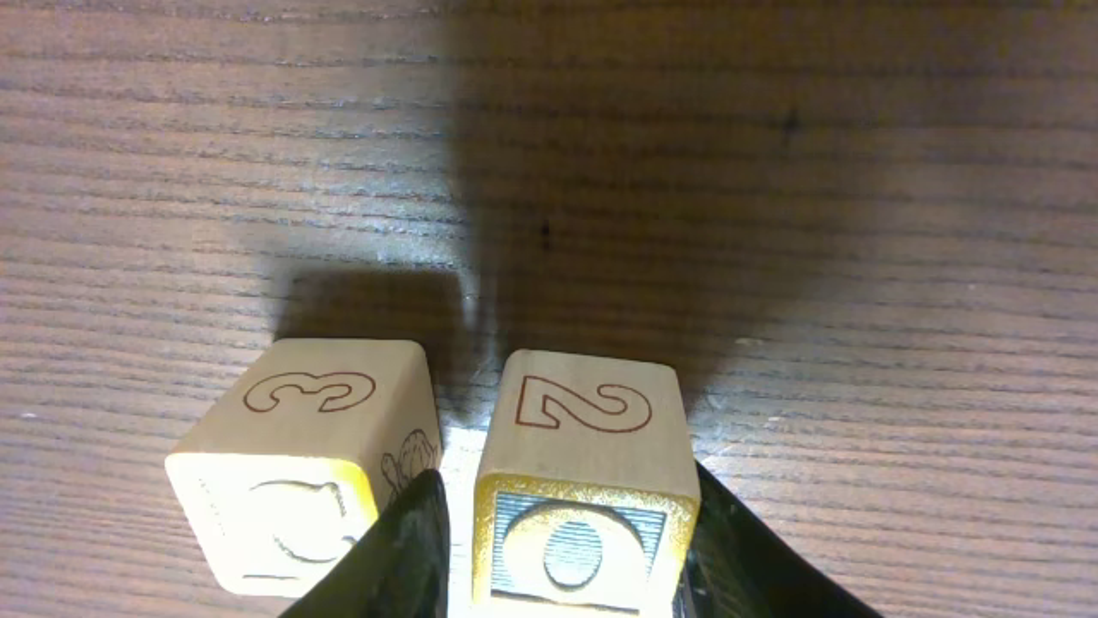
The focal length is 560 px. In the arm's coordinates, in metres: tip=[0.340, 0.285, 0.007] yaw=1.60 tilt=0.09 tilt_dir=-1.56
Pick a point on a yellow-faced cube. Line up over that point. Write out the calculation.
Yellow-faced cube: pixel (314, 440)
Where the gripper would land: (542, 510)
Error right in the image ~ -0.030 m
Error up in the image ~ 0.022 m
Image right, in the arm's axes = (cos(yaw), sin(yaw)) = (cos(1.60), sin(1.60)) = (-0.029, 1.000)
Image up, in the arm's axes = (-sin(yaw), cos(yaw)) = (-1.000, -0.029)
Move = error right * image right + error up * image up = -0.030 * (-0.029, 1.000) + 0.022 * (-1.000, -0.029) = (-0.021, -0.031) m
Goal = tip + move = (0.340, 0.285) + (-0.021, -0.031) = (0.319, 0.254) m
Distance to move = sqrt((-0.021)**2 + (-0.031)**2) = 0.037 m
Lined up to begin with (within 0.02 m)? 0.037 >= 0.02, so no
